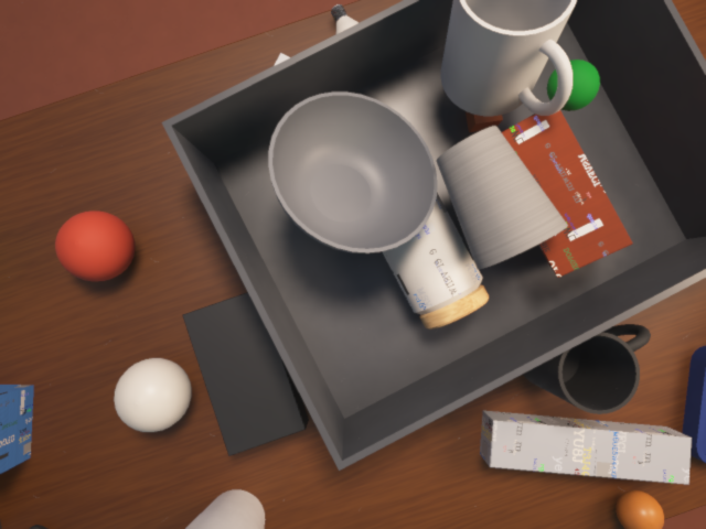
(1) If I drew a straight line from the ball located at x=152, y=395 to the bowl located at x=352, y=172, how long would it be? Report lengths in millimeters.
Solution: 261 mm
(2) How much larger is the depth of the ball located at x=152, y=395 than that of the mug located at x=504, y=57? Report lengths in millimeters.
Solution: 71 mm
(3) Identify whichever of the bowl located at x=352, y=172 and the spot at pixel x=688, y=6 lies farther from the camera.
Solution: the spot at pixel x=688, y=6
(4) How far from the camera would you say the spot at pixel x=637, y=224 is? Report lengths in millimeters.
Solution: 496 mm
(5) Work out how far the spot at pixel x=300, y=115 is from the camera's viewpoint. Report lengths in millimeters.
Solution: 390 mm
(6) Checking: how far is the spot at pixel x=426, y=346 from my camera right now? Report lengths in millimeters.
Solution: 490 mm
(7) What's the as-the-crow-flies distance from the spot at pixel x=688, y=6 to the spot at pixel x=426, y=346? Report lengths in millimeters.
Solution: 447 mm
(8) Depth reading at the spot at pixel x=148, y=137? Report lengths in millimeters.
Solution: 501 mm
